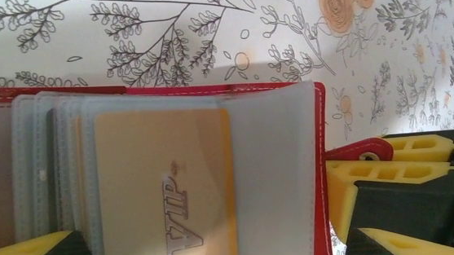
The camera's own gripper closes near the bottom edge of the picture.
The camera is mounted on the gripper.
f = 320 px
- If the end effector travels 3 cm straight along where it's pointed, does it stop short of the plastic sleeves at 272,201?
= No
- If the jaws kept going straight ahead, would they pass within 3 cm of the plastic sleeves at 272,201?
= Yes
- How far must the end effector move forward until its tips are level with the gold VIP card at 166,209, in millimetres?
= 9
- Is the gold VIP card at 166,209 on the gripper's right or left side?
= left
